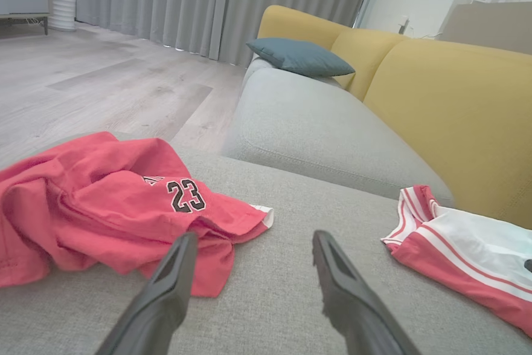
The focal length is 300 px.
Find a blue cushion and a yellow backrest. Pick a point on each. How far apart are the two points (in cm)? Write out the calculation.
Blue cushion: at (298, 57), depth ~ 154.9 cm
Yellow backrest: at (500, 106), depth ~ 68.4 cm
Gap across the image ~ 67.5 cm
Depth gap = 154.9 - 68.4 = 86.5 cm
Straight-line distance = sqrt(gap across the image**2 + depth gap**2) = sqrt(67.5**2 + 86.5**2) = 109.7 cm
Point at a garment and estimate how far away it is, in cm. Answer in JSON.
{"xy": [65, 227], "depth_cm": 19.1}
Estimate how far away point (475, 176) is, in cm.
70.4
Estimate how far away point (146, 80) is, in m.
2.002
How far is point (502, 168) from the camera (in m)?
0.640
